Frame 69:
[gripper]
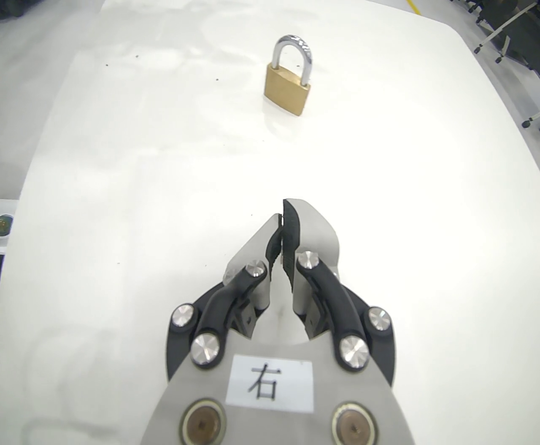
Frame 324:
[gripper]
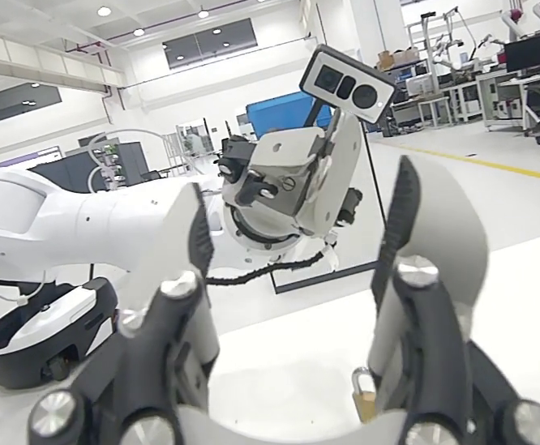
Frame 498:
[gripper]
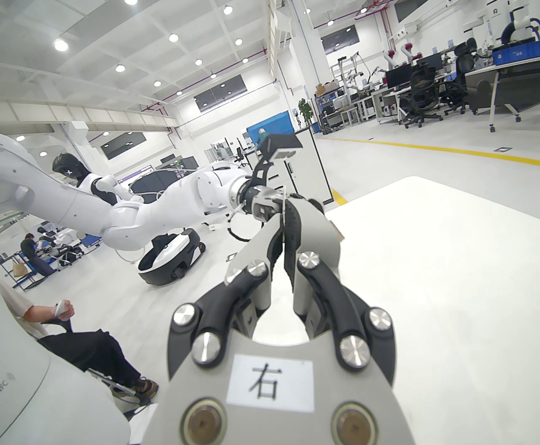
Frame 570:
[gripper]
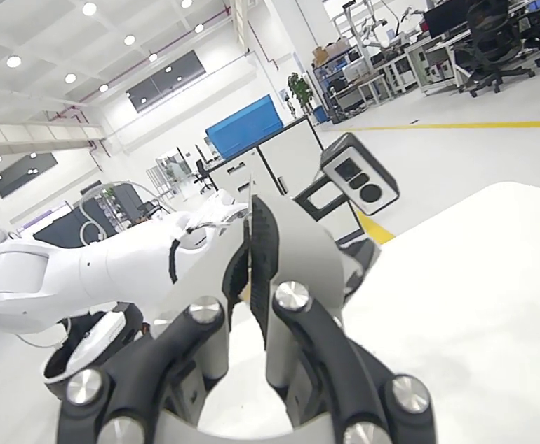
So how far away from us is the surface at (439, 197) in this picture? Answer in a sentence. From the viewpoint of this photo, the surface at (439, 197) is 227.2 centimeters away.
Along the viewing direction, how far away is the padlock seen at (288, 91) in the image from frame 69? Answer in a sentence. The padlock seen at (288, 91) in the image from frame 69 appears at a camera distance of 19.0 centimeters.
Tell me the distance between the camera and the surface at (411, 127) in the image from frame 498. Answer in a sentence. The distance between the lens and the surface at (411, 127) in the image from frame 498 is 363.8 centimeters.
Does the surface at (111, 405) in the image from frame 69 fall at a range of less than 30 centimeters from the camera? yes
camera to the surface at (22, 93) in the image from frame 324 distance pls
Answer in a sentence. The photo places the surface at (22, 93) in the image from frame 324 at a depth of 653.9 centimeters.
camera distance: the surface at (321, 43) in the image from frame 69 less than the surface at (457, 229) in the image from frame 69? no
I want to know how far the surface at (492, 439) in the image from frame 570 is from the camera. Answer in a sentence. The surface at (492, 439) in the image from frame 570 has a depth from the camera of 26.8 centimeters.
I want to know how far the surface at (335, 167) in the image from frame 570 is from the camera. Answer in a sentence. The surface at (335, 167) in the image from frame 570 appears at a camera distance of 28.5 centimeters.
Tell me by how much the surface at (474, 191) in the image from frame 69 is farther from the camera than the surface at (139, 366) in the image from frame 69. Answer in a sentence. Depth-wise, the surface at (474, 191) in the image from frame 69 exceeds the surface at (139, 366) in the image from frame 69 by 8.8 centimeters.
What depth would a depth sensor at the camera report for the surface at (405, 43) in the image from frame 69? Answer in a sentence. Looking through the camera, the surface at (405, 43) in the image from frame 69 is about 28.8 centimeters away.
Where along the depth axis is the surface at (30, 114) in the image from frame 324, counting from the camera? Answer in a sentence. Looking through the camera, the surface at (30, 114) in the image from frame 324 is about 661.0 centimeters away.
